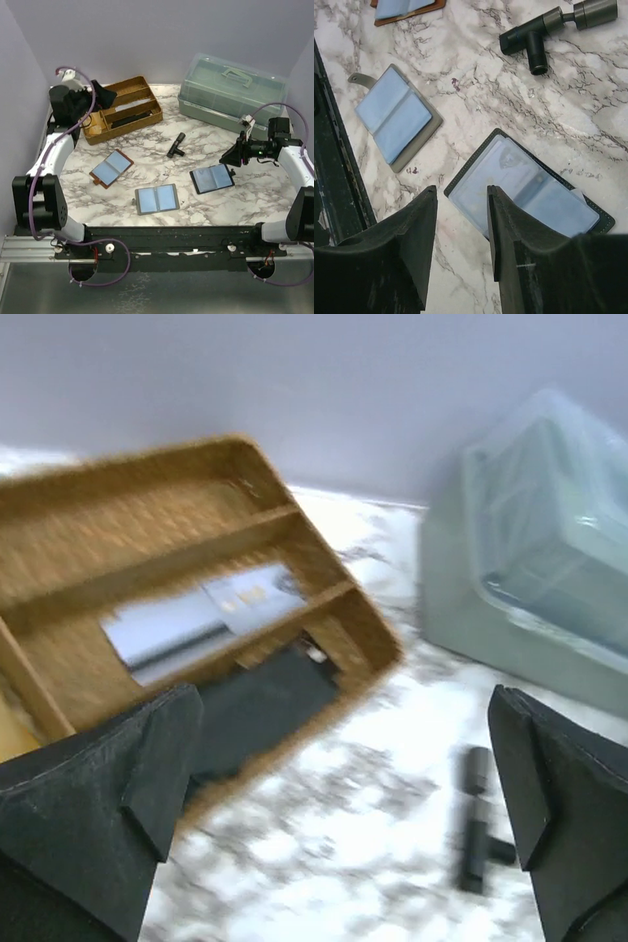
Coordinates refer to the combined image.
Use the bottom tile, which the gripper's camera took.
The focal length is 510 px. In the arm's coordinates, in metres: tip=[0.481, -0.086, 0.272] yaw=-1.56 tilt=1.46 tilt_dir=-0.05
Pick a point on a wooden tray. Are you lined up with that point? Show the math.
Wooden tray: at (142, 613)
Where the gripper would land if it went straight down: (171, 846)
Gap right in the image: about -0.055 m
Gap up in the image: about 0.163 m
Image right, in the arm's axes = (cos(yaw), sin(yaw)) = (cos(-1.56), sin(-1.56)) = (0.011, -1.000)
Image up, in the arm's axes = (-sin(yaw), cos(yaw)) = (1.000, 0.011)
Move = gap right * image right + gap up * image up = -0.055 * (0.011, -1.000) + 0.163 * (1.000, 0.011) = (0.162, 0.057) m
New position = tip + move = (0.481, -0.086) + (0.162, 0.057) = (0.643, -0.029) m
Distance to move = sqrt(0.162^2 + 0.057^2) = 0.172 m
Lined up (within 0.02 m)? 0.172 >= 0.02, so no
